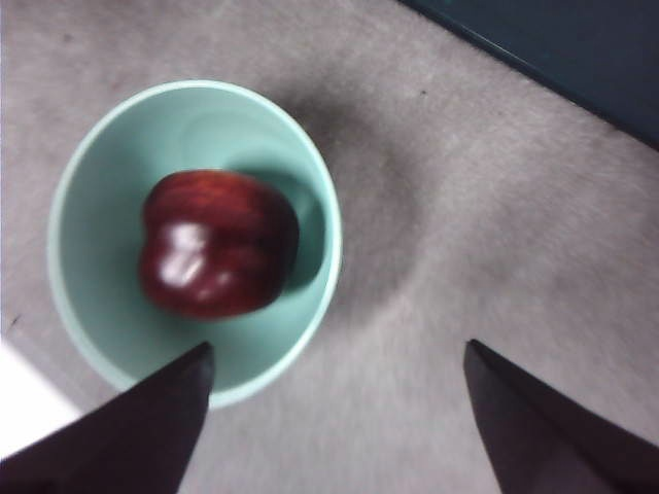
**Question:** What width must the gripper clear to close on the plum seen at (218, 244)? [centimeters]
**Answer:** The plum seen at (218, 244) is approximately 5.9 cm in width.

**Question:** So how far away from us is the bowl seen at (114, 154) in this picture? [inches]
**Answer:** The depth of the bowl seen at (114, 154) is 7.7 in.

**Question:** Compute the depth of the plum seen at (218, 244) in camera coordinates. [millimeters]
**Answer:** From where the picture was taken, the plum seen at (218, 244) is about 172 mm away.

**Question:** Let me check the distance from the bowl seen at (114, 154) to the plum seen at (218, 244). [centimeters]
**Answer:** The distance separating the bowl seen at (114, 154) and the plum seen at (218, 244) is roughly 6.7 cm.

